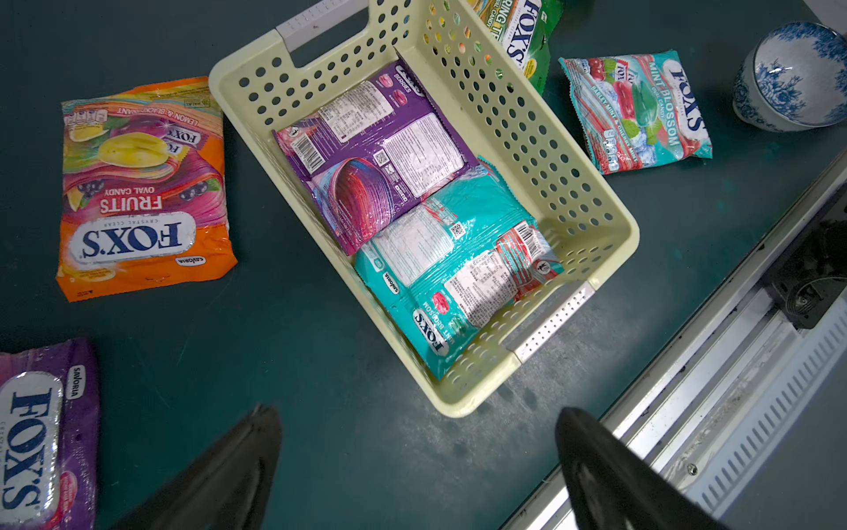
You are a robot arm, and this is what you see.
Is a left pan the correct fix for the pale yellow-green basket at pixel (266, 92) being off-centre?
yes

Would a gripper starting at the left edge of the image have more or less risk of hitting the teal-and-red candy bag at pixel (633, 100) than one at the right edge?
less

